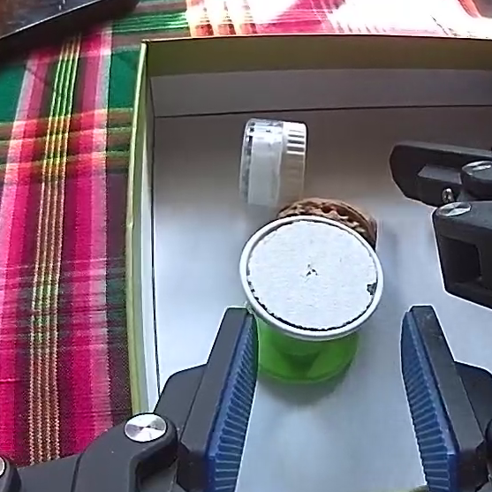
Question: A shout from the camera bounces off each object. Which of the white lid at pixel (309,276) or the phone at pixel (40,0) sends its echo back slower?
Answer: The phone

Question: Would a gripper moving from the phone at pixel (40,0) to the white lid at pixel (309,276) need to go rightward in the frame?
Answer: Yes

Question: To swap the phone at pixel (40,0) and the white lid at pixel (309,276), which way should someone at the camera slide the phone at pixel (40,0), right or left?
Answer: Right

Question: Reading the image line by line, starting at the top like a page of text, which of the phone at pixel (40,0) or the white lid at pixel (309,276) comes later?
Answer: The white lid

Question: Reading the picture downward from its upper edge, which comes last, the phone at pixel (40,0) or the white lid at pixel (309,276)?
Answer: The white lid

